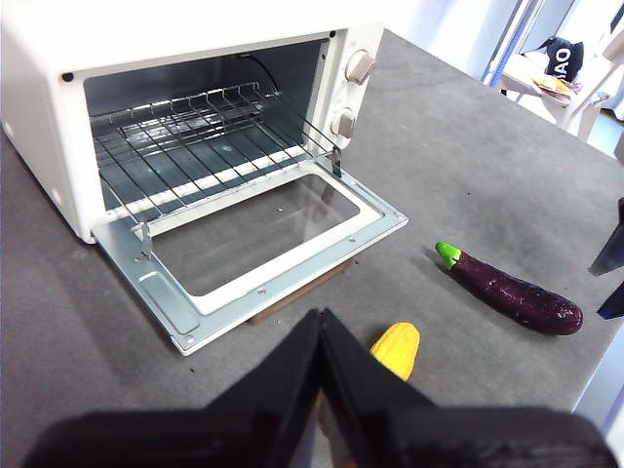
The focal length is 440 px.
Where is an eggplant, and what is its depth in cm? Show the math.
Pixel: (536, 307)
Edges: (497, 310), (512, 277)
Apparent size = √((512 - 497)² + (310 - 277)²) = 36 px
Actual size ≈ 4.0 cm
Depth = focal length × actual size / apparent size = 440 × 4.0 / 36 = 48.9 cm
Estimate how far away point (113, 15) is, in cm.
36.4
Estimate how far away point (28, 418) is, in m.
0.331
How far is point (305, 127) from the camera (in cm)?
55.6
